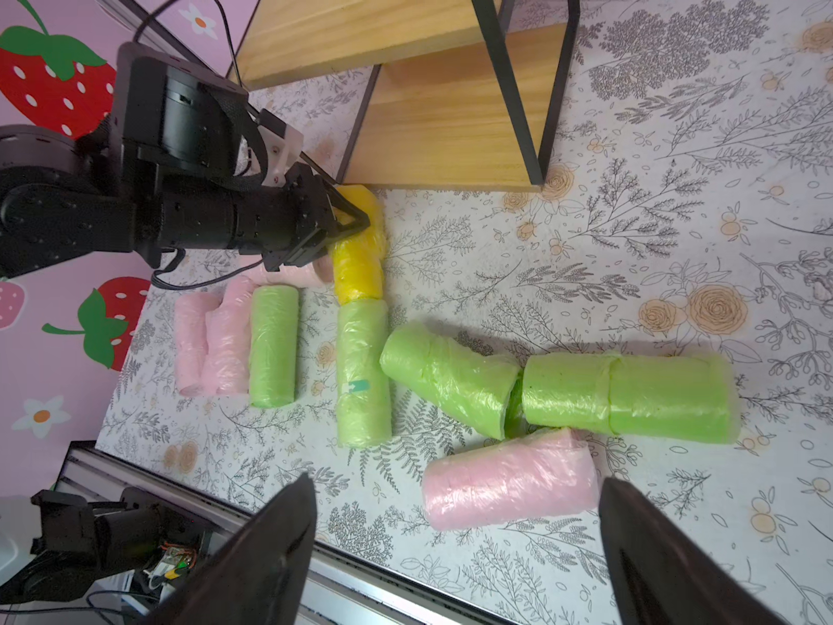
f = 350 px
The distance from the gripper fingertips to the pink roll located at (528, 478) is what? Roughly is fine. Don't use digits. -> Nineteen centimetres
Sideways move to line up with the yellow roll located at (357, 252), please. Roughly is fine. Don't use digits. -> Eleven centimetres left
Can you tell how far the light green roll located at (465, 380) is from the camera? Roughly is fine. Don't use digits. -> Twenty-nine centimetres
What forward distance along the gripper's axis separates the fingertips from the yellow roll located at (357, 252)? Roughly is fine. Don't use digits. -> Thirty-one centimetres
